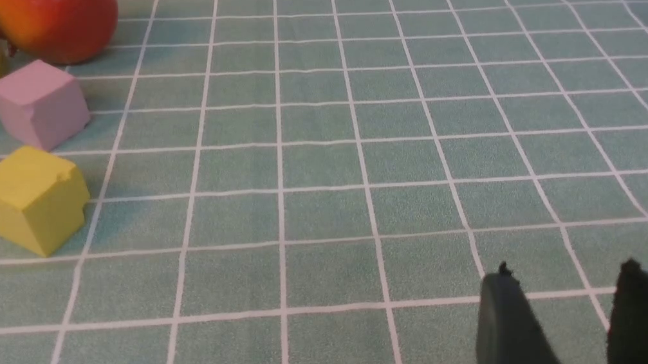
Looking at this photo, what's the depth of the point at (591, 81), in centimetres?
39.9

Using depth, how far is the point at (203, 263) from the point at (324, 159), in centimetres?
9.7

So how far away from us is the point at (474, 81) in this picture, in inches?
15.7

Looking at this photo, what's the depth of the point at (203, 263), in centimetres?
28.5

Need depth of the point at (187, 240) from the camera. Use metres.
0.296

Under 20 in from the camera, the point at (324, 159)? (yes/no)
Yes

